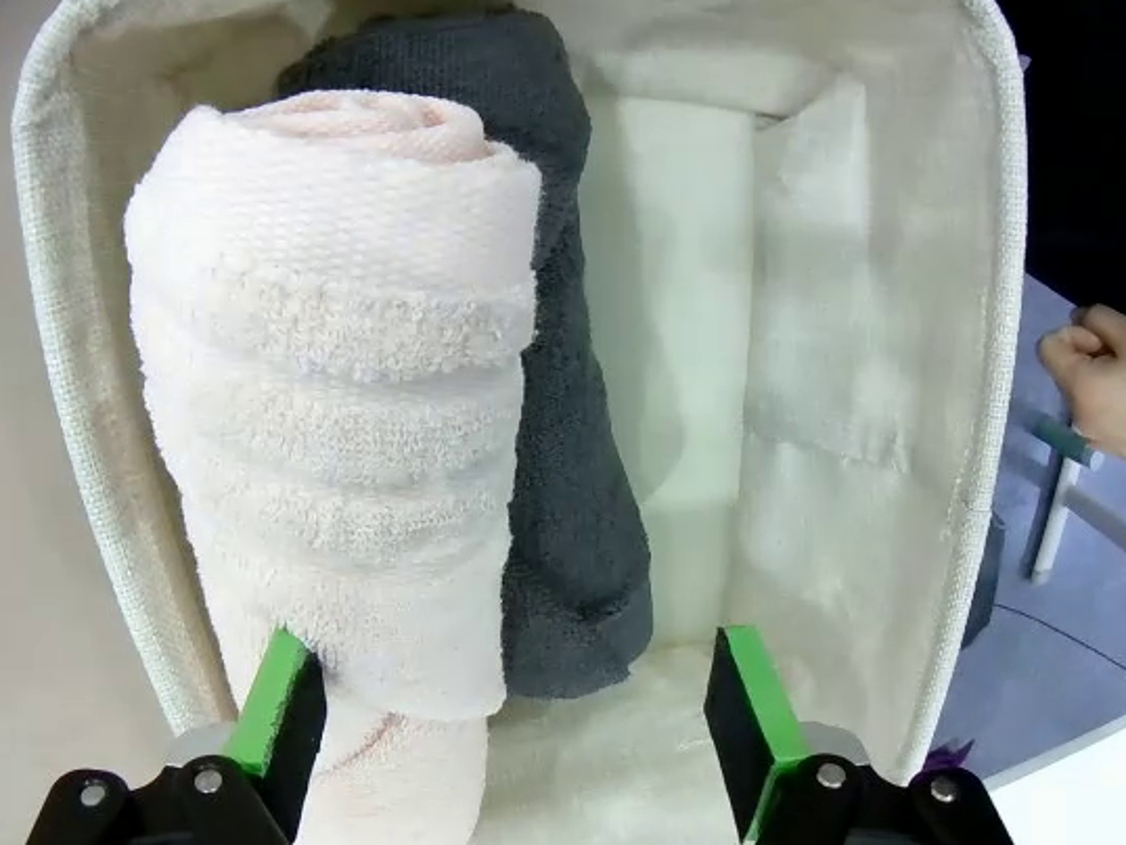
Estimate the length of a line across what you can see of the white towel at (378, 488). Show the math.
Real span ≈ 6.1 cm
Opposite edges: (175, 479), (509, 495)
Span in the image = √((509 - 175)² + (495 - 479)²) = 334 px
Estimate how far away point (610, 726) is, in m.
0.285
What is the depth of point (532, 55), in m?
0.154
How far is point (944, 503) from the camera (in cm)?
19.4
